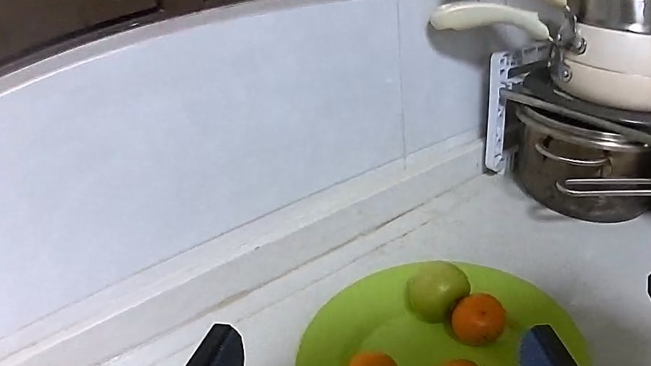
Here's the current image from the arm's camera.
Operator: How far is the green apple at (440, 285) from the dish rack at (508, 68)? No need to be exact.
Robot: 12 inches
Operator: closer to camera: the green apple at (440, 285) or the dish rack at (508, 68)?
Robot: the green apple
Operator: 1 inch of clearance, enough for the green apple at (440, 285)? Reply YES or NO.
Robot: NO
